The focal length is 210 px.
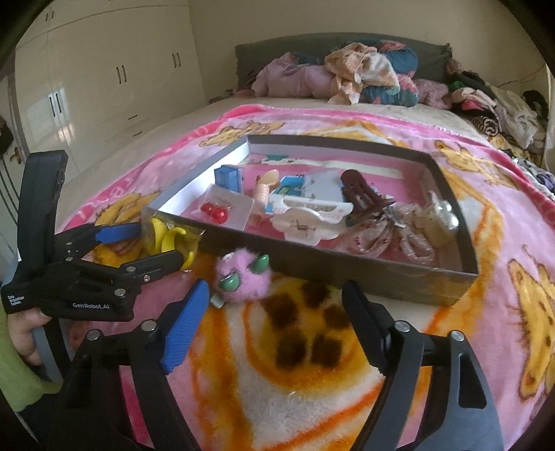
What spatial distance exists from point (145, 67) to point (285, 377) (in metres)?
2.788

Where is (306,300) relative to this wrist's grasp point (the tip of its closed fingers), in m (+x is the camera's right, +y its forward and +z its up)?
(0.021, 0.012, -0.014)

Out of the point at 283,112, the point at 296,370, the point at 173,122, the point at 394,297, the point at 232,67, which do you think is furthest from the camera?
the point at 232,67

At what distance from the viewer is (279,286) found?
0.153 metres

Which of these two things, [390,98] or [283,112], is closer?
[283,112]

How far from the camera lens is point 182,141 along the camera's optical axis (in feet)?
1.738

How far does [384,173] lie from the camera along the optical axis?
265 mm

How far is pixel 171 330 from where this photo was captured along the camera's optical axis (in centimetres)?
6.8

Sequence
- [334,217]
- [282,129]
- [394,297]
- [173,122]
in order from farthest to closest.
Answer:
[173,122] > [282,129] > [334,217] > [394,297]

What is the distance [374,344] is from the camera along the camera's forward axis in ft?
0.220

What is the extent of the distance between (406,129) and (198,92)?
110.93 inches

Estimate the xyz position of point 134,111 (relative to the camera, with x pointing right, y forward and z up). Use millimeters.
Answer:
(-1529, 1667, 1257)

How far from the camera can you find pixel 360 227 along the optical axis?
162 millimetres

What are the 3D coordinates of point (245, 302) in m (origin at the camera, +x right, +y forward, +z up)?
(-0.022, 0.146, -0.054)

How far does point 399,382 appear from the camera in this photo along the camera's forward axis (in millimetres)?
42

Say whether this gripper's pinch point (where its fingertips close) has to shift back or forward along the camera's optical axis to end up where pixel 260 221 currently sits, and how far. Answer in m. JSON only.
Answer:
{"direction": "forward", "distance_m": 0.074}

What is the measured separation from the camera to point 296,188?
0.253 m

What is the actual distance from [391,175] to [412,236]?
5.94 inches

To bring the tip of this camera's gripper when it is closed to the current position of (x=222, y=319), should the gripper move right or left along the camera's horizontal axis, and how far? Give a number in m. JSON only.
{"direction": "left", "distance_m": 0.039}

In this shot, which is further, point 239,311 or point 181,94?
point 181,94

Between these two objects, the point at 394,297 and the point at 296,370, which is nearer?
the point at 296,370

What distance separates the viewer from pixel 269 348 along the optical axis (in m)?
0.120

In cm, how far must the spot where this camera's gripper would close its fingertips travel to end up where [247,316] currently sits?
3.3

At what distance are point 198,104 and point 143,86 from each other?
0.889 m

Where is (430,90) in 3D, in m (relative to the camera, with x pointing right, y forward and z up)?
(1.088, 0.949, 0.966)

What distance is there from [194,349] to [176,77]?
2.910 m

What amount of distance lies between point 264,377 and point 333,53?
4.475 feet
